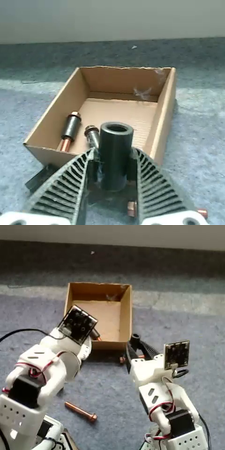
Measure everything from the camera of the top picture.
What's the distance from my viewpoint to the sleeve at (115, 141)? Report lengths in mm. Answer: 102 mm
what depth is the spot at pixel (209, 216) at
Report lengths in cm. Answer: 19 cm
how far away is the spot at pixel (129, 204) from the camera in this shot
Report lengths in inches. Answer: 8 in
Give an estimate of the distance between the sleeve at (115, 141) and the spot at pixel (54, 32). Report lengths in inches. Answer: 19 in
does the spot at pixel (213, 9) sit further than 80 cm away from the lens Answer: No
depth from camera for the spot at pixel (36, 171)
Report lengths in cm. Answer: 28 cm
